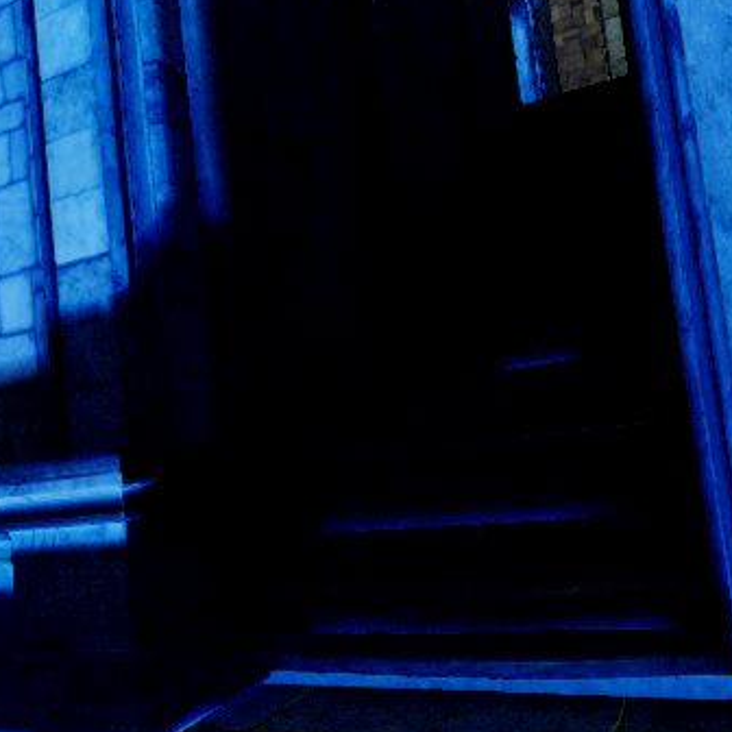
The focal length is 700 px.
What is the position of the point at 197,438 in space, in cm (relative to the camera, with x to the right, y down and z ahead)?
(-83, 37, 354)

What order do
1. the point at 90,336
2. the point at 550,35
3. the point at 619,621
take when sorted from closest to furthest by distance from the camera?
the point at 619,621 → the point at 90,336 → the point at 550,35

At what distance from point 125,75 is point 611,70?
16931mm

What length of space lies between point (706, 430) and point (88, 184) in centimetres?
314

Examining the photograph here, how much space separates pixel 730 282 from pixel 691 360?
33 centimetres

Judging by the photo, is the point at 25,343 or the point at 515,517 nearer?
the point at 515,517

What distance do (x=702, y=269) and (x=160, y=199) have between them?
2.60 meters

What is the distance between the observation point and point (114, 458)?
3047 mm

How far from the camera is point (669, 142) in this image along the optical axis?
2757mm

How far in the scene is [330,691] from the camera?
315 cm

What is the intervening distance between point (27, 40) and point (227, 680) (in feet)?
11.3

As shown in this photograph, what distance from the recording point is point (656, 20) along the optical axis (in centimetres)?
280

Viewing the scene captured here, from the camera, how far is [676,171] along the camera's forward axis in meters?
2.74

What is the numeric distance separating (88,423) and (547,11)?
742 inches

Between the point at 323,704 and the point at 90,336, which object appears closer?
the point at 323,704

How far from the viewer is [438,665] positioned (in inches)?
117

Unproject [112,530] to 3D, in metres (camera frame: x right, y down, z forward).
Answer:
(-1.12, 0.74, 3.18)

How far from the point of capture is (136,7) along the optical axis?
3760 millimetres

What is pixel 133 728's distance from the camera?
2757 mm

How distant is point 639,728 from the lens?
7.66ft

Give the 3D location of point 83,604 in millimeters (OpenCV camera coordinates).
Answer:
(-1273, 1096, 3233)

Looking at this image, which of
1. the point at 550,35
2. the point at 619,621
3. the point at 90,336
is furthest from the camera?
the point at 550,35
